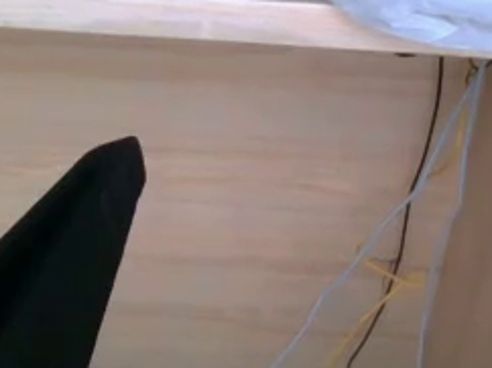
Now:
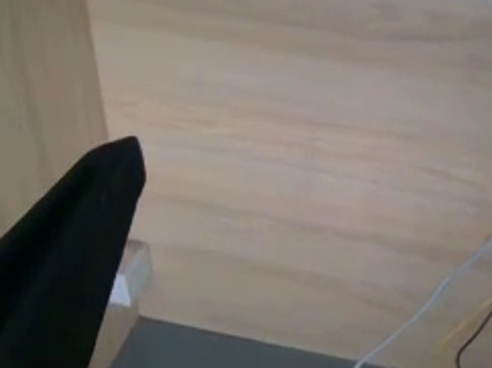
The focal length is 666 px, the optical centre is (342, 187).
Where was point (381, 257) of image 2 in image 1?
[254, 279]
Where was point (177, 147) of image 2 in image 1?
[8, 193]
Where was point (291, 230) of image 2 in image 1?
[153, 265]
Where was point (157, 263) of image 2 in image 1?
hidden
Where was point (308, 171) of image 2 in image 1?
[160, 202]
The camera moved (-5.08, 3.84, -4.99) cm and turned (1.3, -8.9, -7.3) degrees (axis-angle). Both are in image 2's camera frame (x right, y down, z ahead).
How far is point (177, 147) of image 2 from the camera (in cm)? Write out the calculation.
In image 1: (8, 193)
Lens distortion: small
With the camera's turn undone = (8, 193) rotated by (-1.3, 8.9, 7.3) degrees = (130, 174)
Disparity in x = 130 − 177 = -47 px
Pixels from centre = 130 − 342 = -212 px
Depth = (focal length × move right − pixels from centre × move ahead) / disparity = (666 × (-5.08) − (-212) × (-4.99)) / (-47) = (-3383.28 − 1057.88) / (-47) = -4441.16 / (-47) = 94.5 cm
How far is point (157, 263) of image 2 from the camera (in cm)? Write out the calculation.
In image 1: hidden, so can't triangulate
Depth ≈ 109.8 cm
